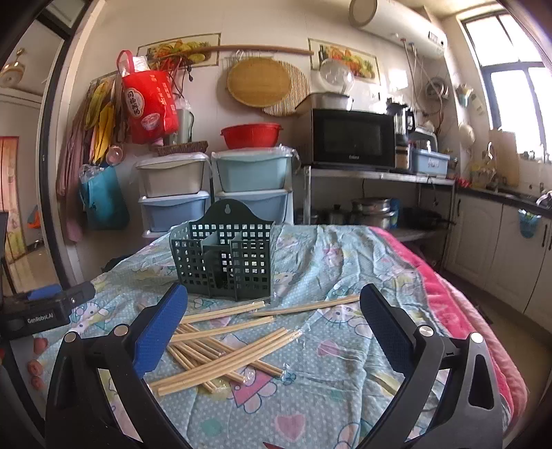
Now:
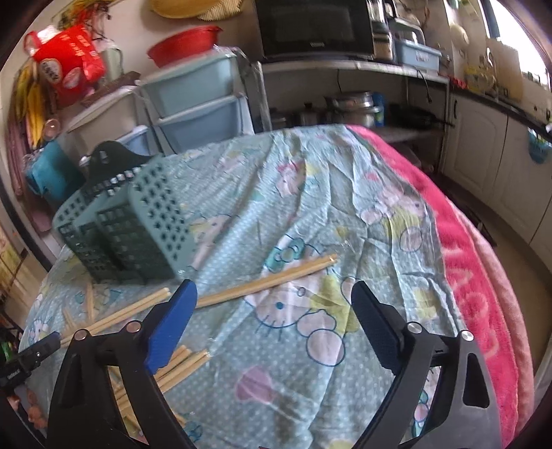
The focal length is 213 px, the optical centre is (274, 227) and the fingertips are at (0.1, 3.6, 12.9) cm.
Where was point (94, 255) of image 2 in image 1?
[199, 271]
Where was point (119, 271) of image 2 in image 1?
[216, 288]
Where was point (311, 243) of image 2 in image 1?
[352, 288]
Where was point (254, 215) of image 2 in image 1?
[314, 273]
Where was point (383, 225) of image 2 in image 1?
[392, 281]
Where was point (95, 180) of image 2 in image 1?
[213, 221]
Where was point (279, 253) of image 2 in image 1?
[334, 291]
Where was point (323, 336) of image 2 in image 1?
[363, 327]
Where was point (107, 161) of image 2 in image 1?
[228, 212]
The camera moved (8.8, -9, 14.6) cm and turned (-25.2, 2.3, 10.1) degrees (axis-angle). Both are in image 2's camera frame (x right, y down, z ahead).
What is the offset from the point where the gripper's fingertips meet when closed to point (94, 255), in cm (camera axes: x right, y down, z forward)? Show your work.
Match in image 1: (199, 271)
Lens distortion: too large to triangulate
Depth by eye ≈ 19.4 cm
Right of the camera ≈ -22.8 cm
Down from the camera ≈ 3.6 cm
From the fingertips = (right, down, depth) - fingertips = (-22.8, 3.6, 19.4) - (0.1, 3.6, 12.9) = (-22.9, 0.0, 6.5) cm
Would closing now pinch that exact spot? no
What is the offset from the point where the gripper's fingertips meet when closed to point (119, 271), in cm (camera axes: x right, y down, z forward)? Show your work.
Match in image 1: (216, 288)
Lens distortion: too large to triangulate
Depth by eye ≈ 21.2 cm
Right of the camera ≈ -19.6 cm
Down from the camera ≈ 5.7 cm
From the fingertips = (right, down, depth) - fingertips = (-19.6, 5.7, 21.2) - (0.1, 3.6, 12.9) = (-19.7, 2.1, 8.3) cm
Would closing now pinch that exact spot? no
